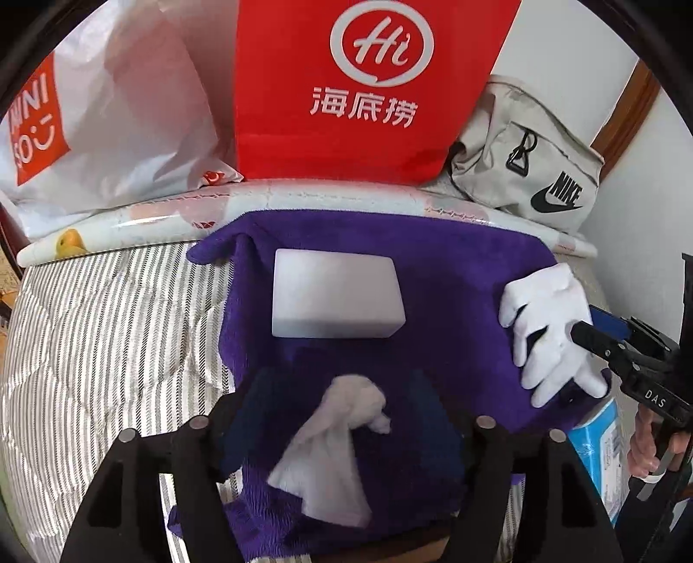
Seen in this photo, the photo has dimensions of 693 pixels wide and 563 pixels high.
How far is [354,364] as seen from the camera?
0.170 meters

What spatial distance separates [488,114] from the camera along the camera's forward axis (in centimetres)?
22.2

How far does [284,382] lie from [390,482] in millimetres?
92

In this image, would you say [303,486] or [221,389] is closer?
[303,486]

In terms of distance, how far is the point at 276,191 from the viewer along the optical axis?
0.617ft

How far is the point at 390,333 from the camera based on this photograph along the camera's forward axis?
0.573 ft

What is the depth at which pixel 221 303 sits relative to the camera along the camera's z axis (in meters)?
0.175

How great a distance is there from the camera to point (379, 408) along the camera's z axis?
14.7 cm

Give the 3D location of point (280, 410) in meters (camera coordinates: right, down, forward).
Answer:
(-0.035, 0.063, 0.140)

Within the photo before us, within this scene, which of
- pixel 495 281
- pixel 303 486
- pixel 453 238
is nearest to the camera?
pixel 303 486

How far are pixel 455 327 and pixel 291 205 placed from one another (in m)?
0.160

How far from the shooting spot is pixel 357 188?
0.695 ft

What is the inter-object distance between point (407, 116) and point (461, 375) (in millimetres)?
231

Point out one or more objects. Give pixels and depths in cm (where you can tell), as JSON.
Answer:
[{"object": "blue box", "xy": [597, 437]}, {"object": "knotted white cloth", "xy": [338, 437], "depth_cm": 12.3}, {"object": "white sponge block", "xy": [335, 299], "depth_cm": 15.6}, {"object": "rolled sheet", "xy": [130, 216], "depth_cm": 15.3}, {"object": "red paper bag", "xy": [372, 86], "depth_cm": 16.9}, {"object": "purple towel", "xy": [454, 277], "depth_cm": 22.9}]

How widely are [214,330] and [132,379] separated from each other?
0.238 ft

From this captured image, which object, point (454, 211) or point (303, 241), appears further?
point (454, 211)

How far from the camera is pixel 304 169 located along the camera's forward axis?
24.0cm

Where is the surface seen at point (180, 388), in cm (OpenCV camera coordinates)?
(-10.4, 5.6, 14.2)
